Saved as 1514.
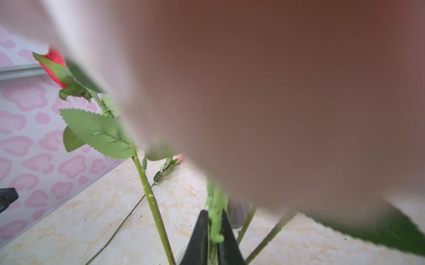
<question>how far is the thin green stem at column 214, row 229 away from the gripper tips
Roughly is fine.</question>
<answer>2 centimeters</answer>
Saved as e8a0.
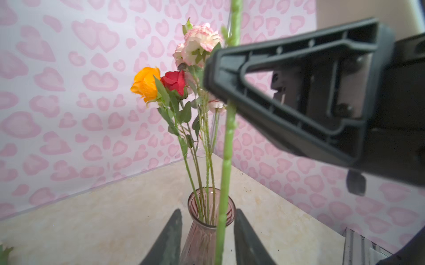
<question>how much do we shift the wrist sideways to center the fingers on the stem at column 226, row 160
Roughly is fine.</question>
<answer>right by 1 centimeter</answer>
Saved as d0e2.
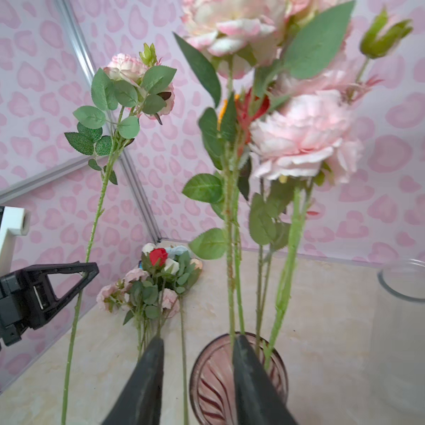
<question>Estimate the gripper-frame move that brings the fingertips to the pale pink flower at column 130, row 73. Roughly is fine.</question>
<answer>left by 7 centimeters, up by 10 centimeters and forward by 25 centimeters</answer>
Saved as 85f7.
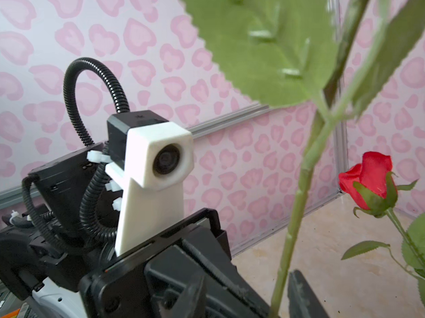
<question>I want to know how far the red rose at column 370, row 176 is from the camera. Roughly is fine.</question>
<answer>24 centimeters</answer>
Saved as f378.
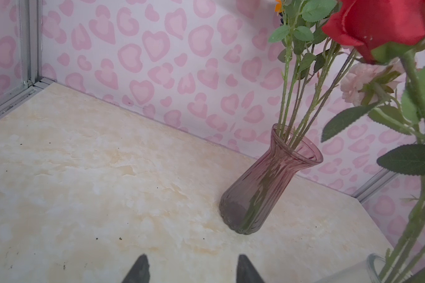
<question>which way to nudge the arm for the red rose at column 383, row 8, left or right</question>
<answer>right</answer>
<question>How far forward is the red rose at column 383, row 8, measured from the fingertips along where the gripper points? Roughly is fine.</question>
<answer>8 centimeters</answer>
